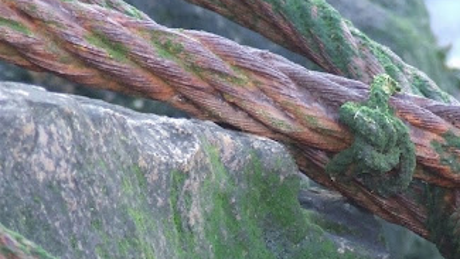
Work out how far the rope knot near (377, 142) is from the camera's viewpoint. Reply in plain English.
Around 142 centimeters.
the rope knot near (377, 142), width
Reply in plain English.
6 centimeters or so.
